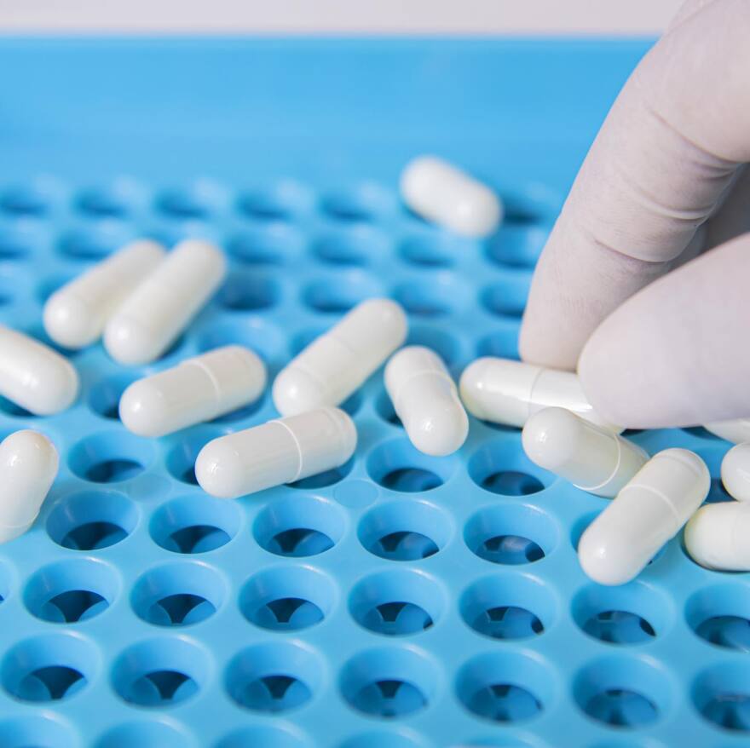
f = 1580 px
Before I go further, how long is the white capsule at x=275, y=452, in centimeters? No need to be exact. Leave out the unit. 2
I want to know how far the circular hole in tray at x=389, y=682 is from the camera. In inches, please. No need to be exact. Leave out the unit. 7
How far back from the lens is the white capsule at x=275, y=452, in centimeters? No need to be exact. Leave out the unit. 19
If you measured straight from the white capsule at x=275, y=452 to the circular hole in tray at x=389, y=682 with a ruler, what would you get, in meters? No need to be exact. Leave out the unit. 0.03
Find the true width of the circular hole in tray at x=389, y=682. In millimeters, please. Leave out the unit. 11
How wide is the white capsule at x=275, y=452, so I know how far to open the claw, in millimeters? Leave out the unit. 7
